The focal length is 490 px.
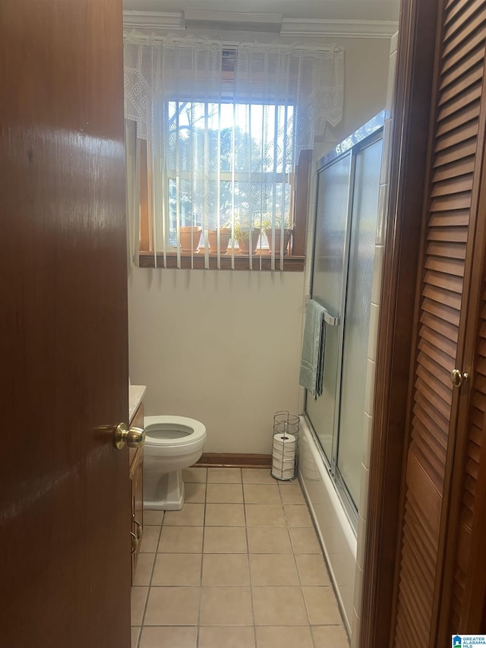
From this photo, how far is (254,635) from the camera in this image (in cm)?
177

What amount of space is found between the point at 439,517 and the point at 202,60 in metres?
2.46

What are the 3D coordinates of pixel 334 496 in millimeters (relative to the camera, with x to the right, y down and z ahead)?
(396, 745, 2115)

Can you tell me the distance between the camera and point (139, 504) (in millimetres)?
2029

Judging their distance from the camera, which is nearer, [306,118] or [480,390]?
[480,390]

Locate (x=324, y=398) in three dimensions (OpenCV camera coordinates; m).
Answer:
(0.42, 0.38, 2.52)

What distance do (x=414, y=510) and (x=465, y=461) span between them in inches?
14.2

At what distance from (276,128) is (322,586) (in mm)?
2230

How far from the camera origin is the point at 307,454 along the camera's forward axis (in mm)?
2689

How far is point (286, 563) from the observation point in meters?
2.18

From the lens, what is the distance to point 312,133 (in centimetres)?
267

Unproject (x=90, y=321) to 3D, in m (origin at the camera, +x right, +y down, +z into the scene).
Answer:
(-0.28, 0.00, 0.89)

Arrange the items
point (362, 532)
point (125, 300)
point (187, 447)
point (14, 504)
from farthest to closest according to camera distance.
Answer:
point (187, 447)
point (362, 532)
point (125, 300)
point (14, 504)

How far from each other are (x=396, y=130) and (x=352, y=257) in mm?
889

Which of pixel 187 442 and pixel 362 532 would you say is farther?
pixel 187 442

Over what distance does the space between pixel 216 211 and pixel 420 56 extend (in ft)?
5.38

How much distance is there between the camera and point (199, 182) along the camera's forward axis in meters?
2.68

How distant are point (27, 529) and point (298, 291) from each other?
2.37 meters

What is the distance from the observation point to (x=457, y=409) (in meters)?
1.01

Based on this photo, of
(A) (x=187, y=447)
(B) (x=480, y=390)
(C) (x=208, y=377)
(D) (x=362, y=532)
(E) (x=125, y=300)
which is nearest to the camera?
(B) (x=480, y=390)

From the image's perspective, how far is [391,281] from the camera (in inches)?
50.5

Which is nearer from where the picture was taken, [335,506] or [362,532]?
[362,532]

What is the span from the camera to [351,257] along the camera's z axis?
2.11 m
